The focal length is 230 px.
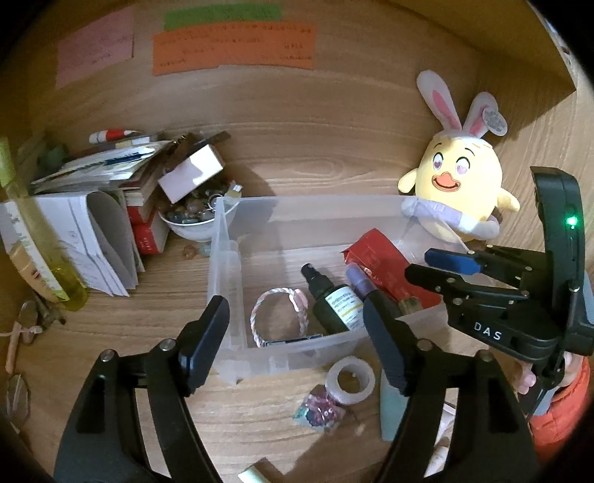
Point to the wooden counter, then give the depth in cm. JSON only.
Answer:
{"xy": [179, 303], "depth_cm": 21.2}

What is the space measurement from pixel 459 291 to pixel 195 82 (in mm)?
342

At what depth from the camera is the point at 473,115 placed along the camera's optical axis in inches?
9.85

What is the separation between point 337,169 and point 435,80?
0.227m

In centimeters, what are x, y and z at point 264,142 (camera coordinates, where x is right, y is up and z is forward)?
(-4.5, 13.4, 29.3)

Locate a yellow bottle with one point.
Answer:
(48, 253)

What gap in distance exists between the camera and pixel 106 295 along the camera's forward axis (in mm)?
197

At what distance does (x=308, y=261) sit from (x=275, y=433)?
194mm

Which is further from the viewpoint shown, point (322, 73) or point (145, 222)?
point (322, 73)

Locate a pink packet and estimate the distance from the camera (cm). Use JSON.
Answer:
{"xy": [319, 408], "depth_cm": 13.3}

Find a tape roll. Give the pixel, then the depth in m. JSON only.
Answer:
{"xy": [351, 378], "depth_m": 0.169}

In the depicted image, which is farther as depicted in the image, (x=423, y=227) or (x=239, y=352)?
(x=423, y=227)

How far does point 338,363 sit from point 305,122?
28.9 cm

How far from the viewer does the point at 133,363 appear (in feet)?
0.202

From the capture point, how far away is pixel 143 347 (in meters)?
0.166

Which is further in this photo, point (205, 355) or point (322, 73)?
point (322, 73)

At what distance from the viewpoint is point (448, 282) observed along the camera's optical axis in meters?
0.138

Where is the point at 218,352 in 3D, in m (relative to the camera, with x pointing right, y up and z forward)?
(-0.043, -0.062, 0.110)

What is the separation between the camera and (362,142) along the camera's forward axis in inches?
12.64

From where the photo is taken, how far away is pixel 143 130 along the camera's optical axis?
0.753 feet

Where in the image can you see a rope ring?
(278, 316)

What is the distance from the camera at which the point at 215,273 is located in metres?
0.152
